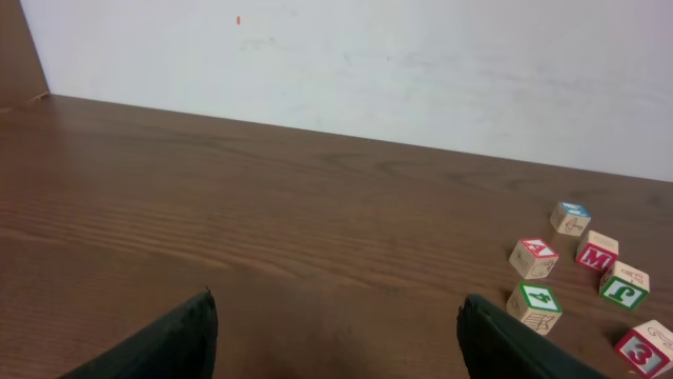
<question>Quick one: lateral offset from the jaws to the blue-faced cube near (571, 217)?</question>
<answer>Probably 28.8 centimeters right.</answer>
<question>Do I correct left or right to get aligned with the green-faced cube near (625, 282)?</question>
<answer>Should be right.</answer>
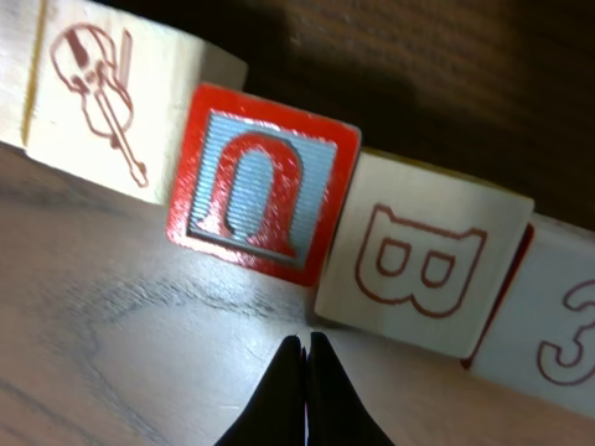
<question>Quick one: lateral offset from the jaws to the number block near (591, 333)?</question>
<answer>Probably 5.0 centimeters right.</answer>
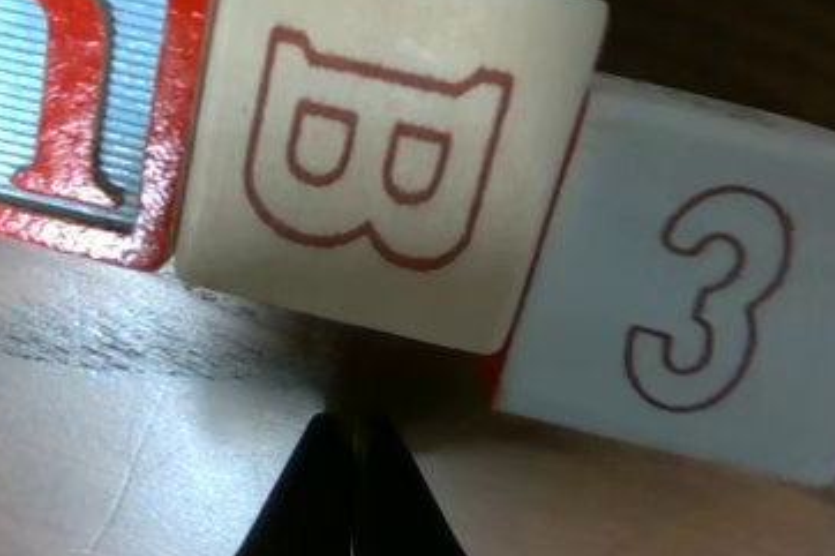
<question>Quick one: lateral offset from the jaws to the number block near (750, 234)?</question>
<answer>Probably 3.3 centimeters right.</answer>
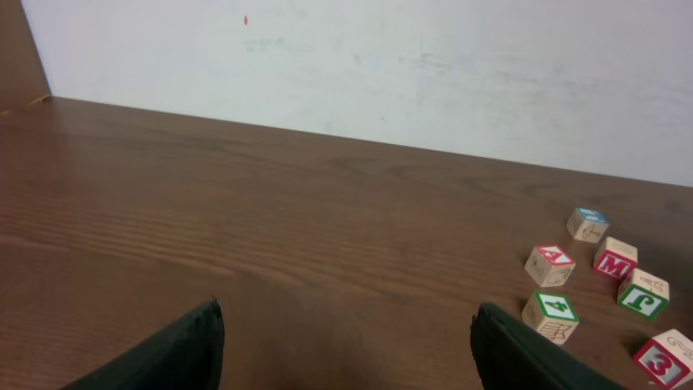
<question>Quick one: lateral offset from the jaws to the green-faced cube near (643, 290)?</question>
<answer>Probably 27.9 centimeters right.</answer>
